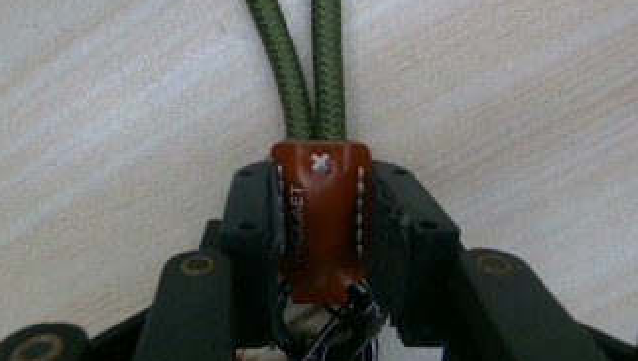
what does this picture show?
a black gripper pinching a brown stitched tab attached to green braided cord, above a light wood-grain surface.
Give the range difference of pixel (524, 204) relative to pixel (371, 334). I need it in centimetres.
Around 2.8 cm
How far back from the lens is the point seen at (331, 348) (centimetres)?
Around 10.1 cm
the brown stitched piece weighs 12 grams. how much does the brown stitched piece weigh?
it weighs 12 grams.
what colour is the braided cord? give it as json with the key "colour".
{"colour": "green"}
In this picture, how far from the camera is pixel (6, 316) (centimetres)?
Around 11.8 cm
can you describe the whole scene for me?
a black gripper is holding a brown leather-looking piece with light stitching down its sides and a small x near the top. two green braided cords come out of the top of it, and some dark shiny loops sit below. it's all over a pale wood-grain surface.
